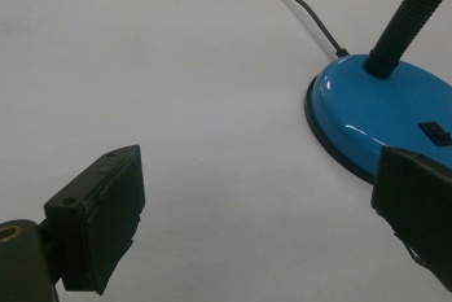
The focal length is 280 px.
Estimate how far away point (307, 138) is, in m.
0.211
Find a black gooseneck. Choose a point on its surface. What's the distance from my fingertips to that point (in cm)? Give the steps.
Where the fingertips would meet: at (254, 160), depth ≈ 11.2 cm
Black gooseneck: at (400, 30), depth ≈ 20.5 cm
Forward = object depth − fingertip depth = 20.5 − 11.2 = 9.3 cm
Right of the fingertips ≈ 11.6 cm
Down from the fingertips ≈ -9.4 cm
Distance = √(forward² + right² + down²) = √(9.3² + 11.6² + (-9.4)²) = 17.6 cm
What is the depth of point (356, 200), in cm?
18.3
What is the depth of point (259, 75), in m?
0.251
